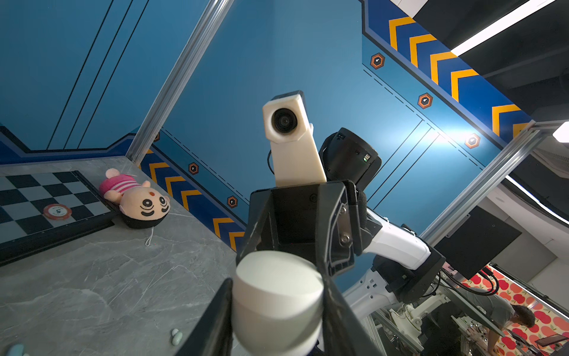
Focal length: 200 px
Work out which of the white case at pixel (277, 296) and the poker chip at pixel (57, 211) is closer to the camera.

The white case.

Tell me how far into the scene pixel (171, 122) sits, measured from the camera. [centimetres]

77.1 centimetres.

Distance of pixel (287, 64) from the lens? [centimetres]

68.6 centimetres.

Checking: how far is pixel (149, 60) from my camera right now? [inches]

24.0 inches.

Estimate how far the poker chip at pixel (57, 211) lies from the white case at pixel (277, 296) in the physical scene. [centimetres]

54.3 centimetres.

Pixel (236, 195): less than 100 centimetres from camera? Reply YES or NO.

YES.

